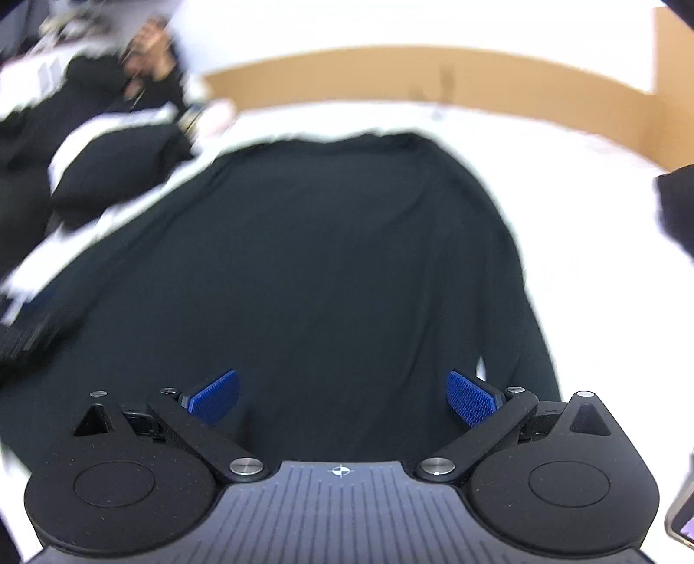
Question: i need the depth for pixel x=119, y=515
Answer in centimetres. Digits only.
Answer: 3.6

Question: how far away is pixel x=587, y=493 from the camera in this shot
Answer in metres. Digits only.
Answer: 0.042

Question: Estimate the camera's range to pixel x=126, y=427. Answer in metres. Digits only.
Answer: 0.064

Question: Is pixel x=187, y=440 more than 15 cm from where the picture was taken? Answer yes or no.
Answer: no

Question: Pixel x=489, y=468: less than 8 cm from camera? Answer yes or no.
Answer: yes

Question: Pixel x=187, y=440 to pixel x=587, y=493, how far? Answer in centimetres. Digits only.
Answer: 8.7

